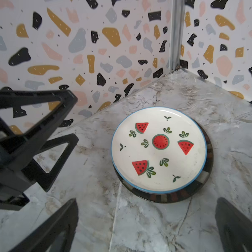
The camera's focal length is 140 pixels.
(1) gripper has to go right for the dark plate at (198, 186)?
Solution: yes
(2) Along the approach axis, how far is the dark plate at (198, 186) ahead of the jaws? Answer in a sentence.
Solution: The along-axis distance from the fingertips to the dark plate at (198, 186) works out to 0.125 m.
